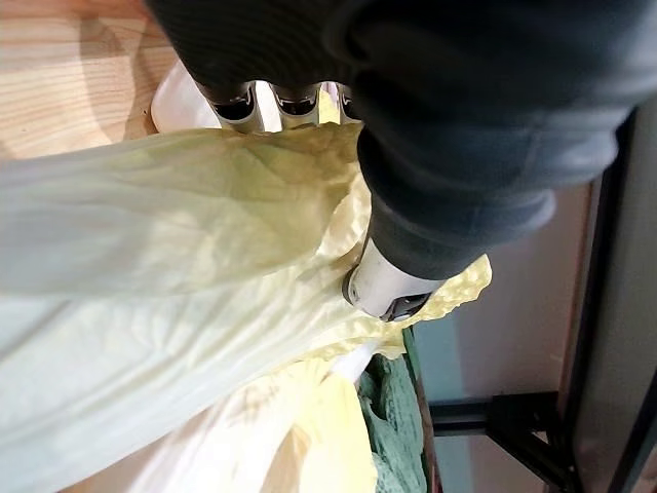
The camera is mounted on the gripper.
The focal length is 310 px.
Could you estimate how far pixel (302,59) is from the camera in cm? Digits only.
6.9
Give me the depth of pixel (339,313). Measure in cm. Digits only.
11.7
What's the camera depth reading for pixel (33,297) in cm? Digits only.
9.8
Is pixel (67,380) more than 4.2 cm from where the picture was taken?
Yes.
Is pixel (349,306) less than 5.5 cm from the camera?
No.
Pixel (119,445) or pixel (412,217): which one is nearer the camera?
pixel (412,217)
